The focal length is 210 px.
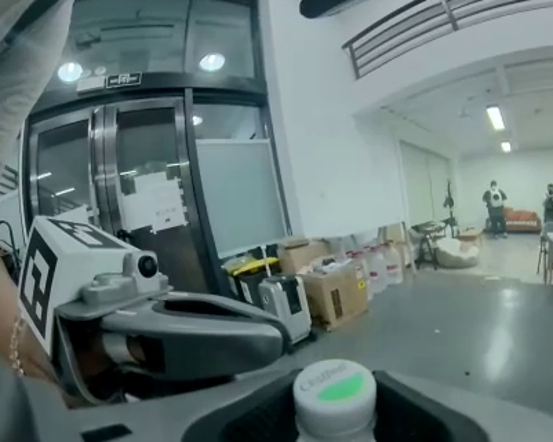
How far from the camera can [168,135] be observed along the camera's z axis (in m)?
2.16

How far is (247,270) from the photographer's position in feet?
7.06

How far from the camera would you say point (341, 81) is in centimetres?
290.8

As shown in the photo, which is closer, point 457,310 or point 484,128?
point 457,310

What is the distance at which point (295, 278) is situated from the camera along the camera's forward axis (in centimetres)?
142.5

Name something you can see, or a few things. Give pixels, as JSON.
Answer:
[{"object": "glass door", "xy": [148, 150]}]

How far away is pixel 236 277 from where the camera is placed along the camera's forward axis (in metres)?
2.23

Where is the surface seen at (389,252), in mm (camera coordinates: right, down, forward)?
(1311, 336, 2162)

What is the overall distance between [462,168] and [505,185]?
1.49 m

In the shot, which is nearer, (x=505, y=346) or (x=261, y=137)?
(x=505, y=346)

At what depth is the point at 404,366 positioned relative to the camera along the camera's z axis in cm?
82.1

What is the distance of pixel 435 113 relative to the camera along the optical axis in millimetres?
3065

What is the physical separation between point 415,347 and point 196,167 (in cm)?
250.1

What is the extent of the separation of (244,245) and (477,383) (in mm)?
2396

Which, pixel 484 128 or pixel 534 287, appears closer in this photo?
pixel 534 287

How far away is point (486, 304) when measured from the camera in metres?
1.06

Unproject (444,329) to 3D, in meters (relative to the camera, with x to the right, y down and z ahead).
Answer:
(1.167, 0.744, 0.998)

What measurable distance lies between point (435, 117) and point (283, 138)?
3.17 metres
